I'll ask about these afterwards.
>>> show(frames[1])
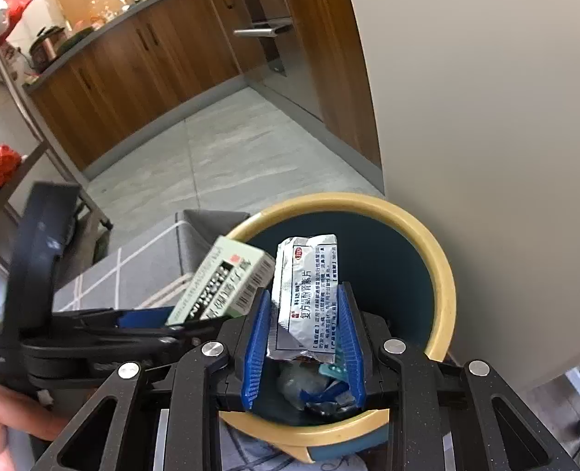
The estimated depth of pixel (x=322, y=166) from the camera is eighty centimetres.
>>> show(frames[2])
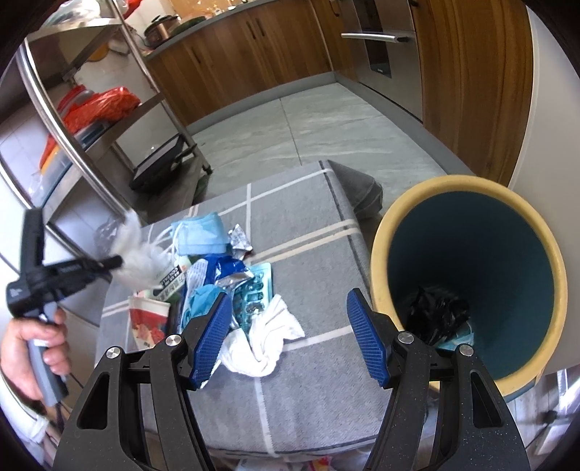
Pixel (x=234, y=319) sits twenty-three centimetres from the camera.
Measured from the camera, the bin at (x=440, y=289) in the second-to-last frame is twenty-one centimetres away.
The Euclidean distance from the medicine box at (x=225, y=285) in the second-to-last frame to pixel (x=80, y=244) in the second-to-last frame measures ninety centimetres.
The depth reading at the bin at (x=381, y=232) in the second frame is twenty-two centimetres.
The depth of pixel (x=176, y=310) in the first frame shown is twenty-two centimetres.
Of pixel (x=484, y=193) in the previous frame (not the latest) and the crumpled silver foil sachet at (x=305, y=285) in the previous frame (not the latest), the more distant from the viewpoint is pixel (x=484, y=193) in the previous frame (not the latest).
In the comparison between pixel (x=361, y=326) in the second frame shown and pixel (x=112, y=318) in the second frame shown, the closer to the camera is pixel (x=361, y=326) in the second frame shown.
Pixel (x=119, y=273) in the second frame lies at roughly twenty-three centimetres from the camera.
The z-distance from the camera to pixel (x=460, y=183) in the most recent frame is twenty-two centimetres.
